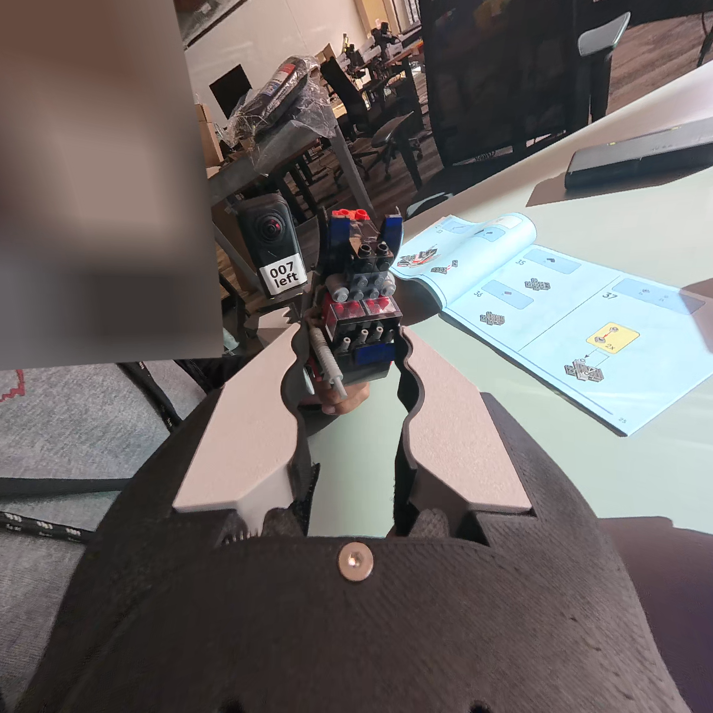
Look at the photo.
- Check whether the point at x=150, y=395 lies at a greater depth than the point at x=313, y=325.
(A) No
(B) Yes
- B
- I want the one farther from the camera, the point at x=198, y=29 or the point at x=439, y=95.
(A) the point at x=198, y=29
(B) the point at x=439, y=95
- A
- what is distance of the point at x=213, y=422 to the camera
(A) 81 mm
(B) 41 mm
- A
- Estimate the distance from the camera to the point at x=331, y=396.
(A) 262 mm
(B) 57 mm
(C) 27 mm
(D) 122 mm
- A
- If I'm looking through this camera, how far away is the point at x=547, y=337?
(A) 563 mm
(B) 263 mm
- B
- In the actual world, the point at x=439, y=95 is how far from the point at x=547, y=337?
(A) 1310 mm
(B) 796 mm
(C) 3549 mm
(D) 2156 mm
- A
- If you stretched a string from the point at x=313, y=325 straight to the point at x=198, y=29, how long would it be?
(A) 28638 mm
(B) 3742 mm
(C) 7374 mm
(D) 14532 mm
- C
